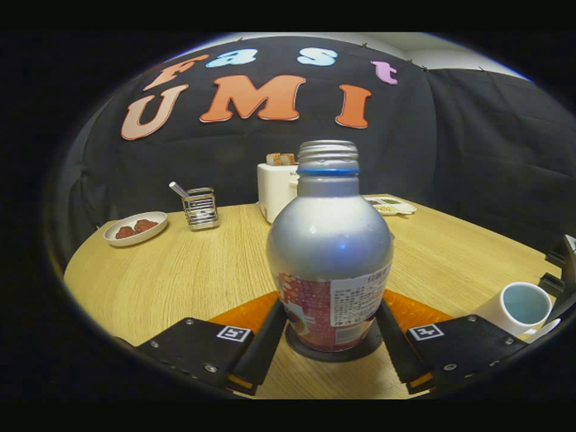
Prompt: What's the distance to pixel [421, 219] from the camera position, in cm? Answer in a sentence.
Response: In this image, the depth of pixel [421, 219] is roughly 34cm.

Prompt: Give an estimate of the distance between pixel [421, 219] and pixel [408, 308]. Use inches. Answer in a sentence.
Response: The vector from pixel [421, 219] to pixel [408, 308] has a length of 14in.

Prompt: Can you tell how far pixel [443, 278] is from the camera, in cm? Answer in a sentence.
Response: Measured from the camera, pixel [443, 278] is 15cm away.

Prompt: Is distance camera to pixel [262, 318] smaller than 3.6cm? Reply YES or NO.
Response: NO

